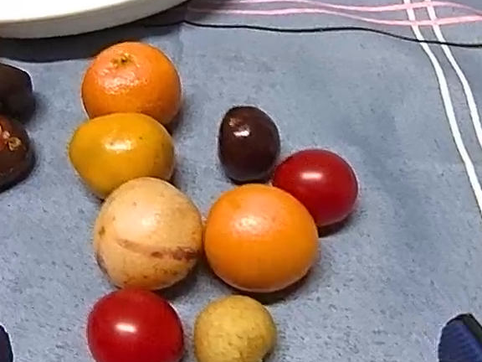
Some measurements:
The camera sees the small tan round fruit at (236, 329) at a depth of 15 cm.
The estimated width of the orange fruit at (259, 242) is 4 cm.
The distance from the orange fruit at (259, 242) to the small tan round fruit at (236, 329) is 3 cm.
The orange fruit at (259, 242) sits 16 cm from the camera.
